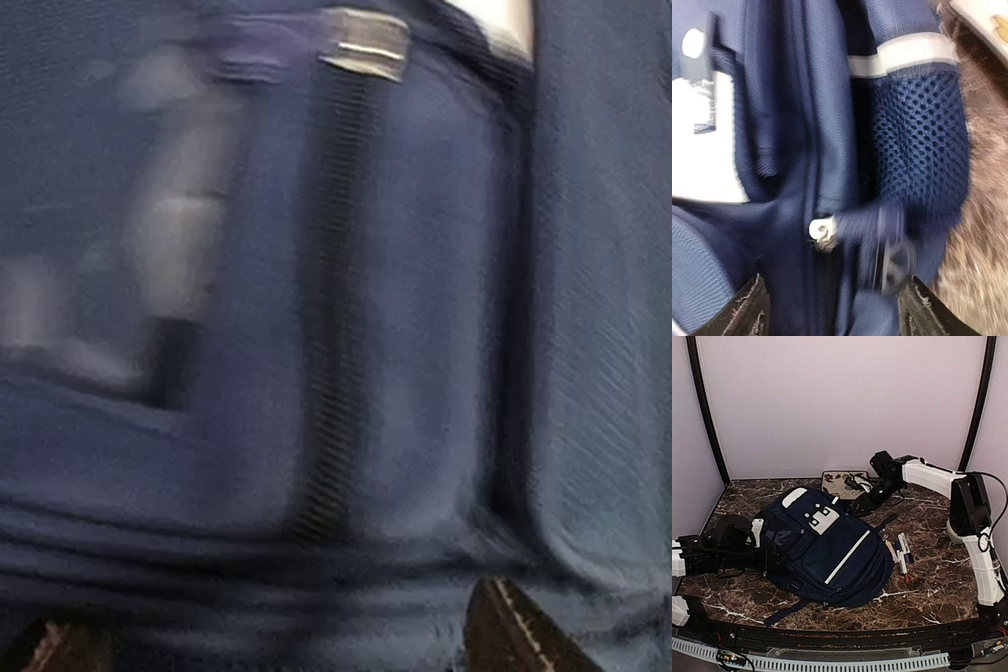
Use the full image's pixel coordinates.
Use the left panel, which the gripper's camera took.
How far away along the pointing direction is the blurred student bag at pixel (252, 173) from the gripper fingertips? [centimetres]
6.6 centimetres
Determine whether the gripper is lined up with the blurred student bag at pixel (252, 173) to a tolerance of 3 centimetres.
no
